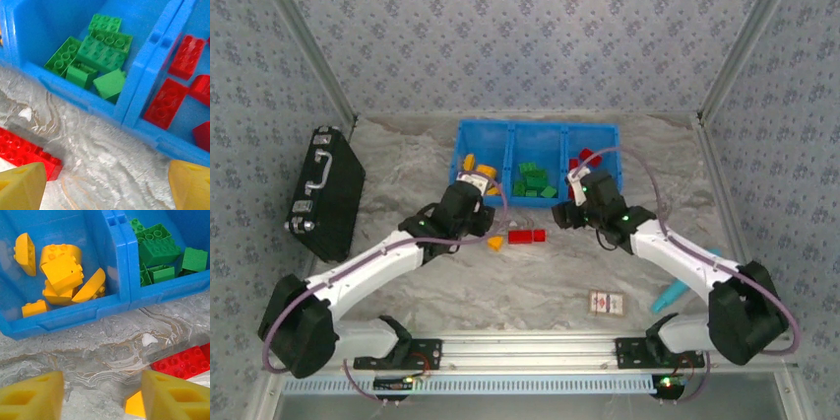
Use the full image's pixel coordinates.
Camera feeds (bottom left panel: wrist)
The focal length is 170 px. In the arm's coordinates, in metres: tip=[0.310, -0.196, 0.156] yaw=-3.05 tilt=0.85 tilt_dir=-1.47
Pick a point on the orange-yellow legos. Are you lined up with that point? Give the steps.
Orange-yellow legos: at (60, 271)
Where the gripper would land if lowered straight down: (104, 385)
Error right in the image: about -0.052 m
Error up in the image: about 0.127 m
Image right, in the arm's axes = (cos(yaw), sin(yaw)) = (cos(-3.05), sin(-3.05)) = (-0.996, -0.091)
Image up, in the arm's axes = (-sin(yaw), cos(yaw)) = (0.091, -0.996)
Move = error right * image right + error up * image up = -0.052 * (-0.996, -0.091) + 0.127 * (0.091, -0.996) = (0.063, -0.122) m
New position = tip + move = (0.310, -0.196) + (0.063, -0.122) = (0.373, -0.318) m
Length of the move = sqrt(0.063^2 + (-0.122)^2) = 0.137 m
Lined up (within 0.02 m)? 0.137 >= 0.02, so no
